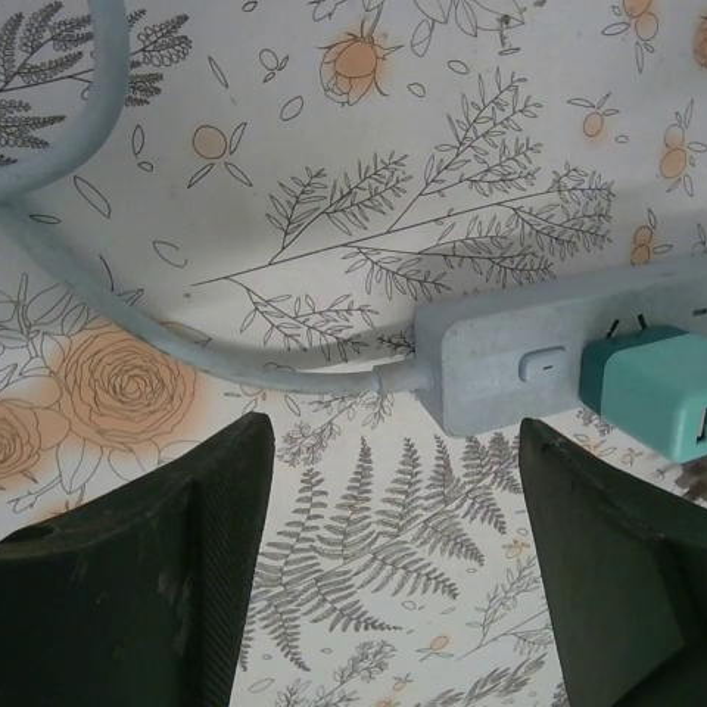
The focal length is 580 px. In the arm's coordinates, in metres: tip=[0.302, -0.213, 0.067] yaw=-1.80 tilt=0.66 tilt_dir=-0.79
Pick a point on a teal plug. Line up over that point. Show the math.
Teal plug: at (691, 398)
Going straight down, the gripper lands at: (331, 360)
Offset right in the picture ≈ 0.086 m
Offset up in the picture ≈ 0.000 m
Picture right, in the arm's axes = (cos(yaw), sin(yaw)) = (cos(-1.80), sin(-1.80)) = (-0.227, -0.974)
Picture up, in the arm's axes = (-sin(yaw), cos(yaw)) = (0.974, -0.227)
Move = offset right × picture right + offset up × picture up = 0.086 × (-0.227, -0.974) + 0.000 × (0.974, -0.227) = (-0.020, -0.084) m
New position = tip + move = (0.302, -0.213) + (-0.020, -0.084) = (0.282, -0.297) m
Distance to move = √((-0.020)² + (-0.084)²) = 0.086 m
Lined up before the move (within 0.02 m)? 0.086 ≥ 0.02, so no
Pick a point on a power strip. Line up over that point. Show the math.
Power strip: at (501, 352)
Going straight down, the gripper lands at: (331, 360)
Offset right in the picture ≈ 0.050 m
Offset up in the picture ≈ 0.005 m
Picture right, in the arm's axes = (cos(yaw), sin(yaw)) = (cos(-1.80), sin(-1.80)) = (-0.227, -0.974)
Picture up, in the arm's axes = (-sin(yaw), cos(yaw)) = (0.974, -0.227)
Move = offset right × picture right + offset up × picture up = 0.050 × (-0.227, -0.974) + 0.005 × (0.974, -0.227) = (-0.006, -0.050) m
New position = tip + move = (0.302, -0.213) + (-0.006, -0.050) = (0.296, -0.263) m
Distance to move = √((-0.006)² + (-0.050)²) = 0.050 m
Lined up before the move (within 0.02 m)? 0.050 ≥ 0.02, so no
